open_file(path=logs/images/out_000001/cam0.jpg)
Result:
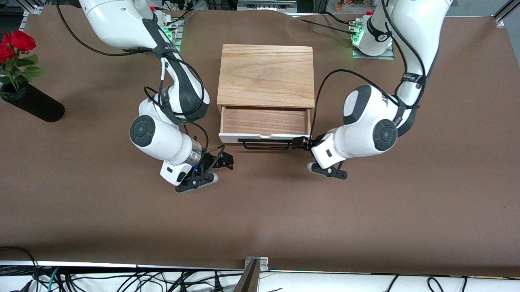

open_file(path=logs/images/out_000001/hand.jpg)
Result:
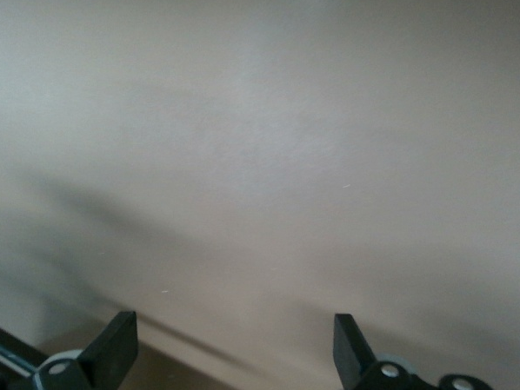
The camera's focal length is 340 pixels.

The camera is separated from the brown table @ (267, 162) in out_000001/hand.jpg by 12.9 inches.
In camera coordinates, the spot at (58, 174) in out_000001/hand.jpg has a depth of 16.5 inches.
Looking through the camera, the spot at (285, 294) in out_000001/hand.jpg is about 12.6 inches away.
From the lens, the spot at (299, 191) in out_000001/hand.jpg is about 12.4 inches away.
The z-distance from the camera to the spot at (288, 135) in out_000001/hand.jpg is 12.6 inches.
